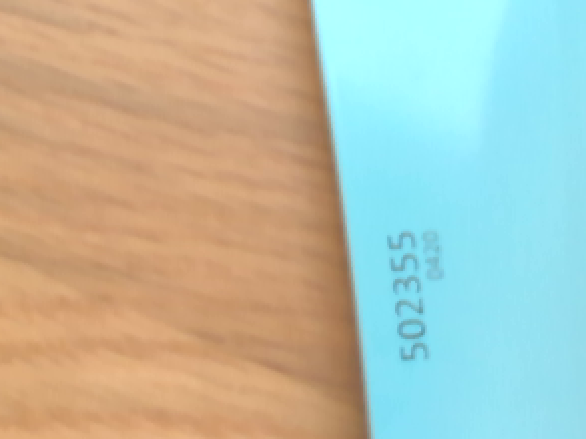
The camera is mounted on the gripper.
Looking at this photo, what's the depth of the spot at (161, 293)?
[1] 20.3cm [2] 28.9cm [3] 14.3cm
3
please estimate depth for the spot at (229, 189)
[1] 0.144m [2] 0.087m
1
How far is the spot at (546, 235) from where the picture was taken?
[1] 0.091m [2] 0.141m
2
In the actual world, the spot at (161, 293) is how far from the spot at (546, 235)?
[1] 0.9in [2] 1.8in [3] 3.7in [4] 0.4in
2
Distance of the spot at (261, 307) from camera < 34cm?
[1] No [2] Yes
2
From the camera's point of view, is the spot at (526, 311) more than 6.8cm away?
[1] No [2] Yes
2
